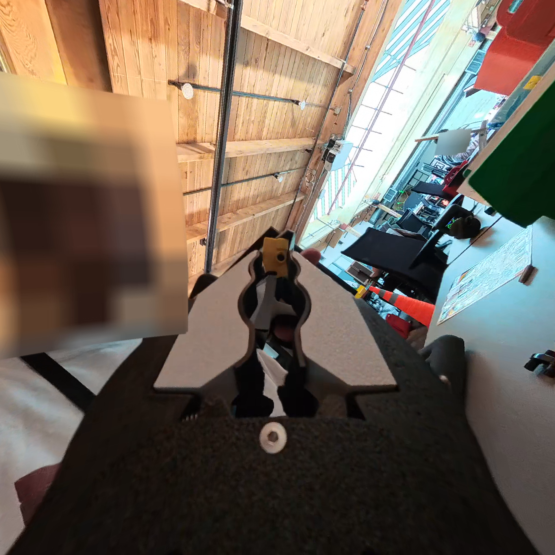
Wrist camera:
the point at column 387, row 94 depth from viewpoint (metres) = 4.89
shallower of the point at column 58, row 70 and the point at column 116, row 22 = point at column 58, row 70
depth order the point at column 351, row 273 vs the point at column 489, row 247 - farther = point at column 351, row 273
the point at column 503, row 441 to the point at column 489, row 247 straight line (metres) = 0.35
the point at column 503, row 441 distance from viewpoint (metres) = 0.14
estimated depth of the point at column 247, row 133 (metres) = 3.52
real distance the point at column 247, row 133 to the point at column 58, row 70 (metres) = 2.47
